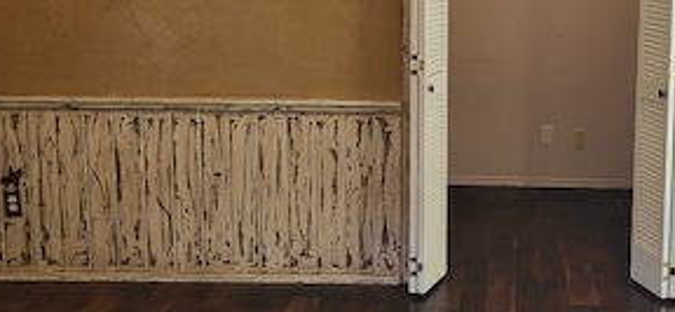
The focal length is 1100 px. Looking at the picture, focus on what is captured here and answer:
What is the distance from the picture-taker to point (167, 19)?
461 centimetres

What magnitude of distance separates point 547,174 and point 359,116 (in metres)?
2.10

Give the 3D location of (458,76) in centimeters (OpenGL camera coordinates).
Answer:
(69, 46, -626)

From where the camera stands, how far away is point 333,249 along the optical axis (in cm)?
472

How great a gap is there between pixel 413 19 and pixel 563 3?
2077 mm

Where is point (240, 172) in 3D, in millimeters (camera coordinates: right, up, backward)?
(-399, -68, -4708)

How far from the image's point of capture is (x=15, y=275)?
491cm

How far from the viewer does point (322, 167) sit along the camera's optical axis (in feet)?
15.3

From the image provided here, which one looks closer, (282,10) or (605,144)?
(282,10)

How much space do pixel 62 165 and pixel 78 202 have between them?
0.17m

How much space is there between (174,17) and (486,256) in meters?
1.75

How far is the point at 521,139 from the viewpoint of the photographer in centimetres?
631

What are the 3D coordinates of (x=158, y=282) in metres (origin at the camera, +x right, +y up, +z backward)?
(-0.75, -0.54, -4.82)

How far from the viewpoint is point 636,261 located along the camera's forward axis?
4545mm

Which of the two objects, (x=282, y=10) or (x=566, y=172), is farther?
(x=566, y=172)

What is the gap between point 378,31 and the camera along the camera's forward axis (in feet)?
14.8

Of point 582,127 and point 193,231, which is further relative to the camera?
point 582,127

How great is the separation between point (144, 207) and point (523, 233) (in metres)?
1.84

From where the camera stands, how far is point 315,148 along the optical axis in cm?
464

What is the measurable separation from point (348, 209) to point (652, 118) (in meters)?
1.33

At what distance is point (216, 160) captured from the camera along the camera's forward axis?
4.71m
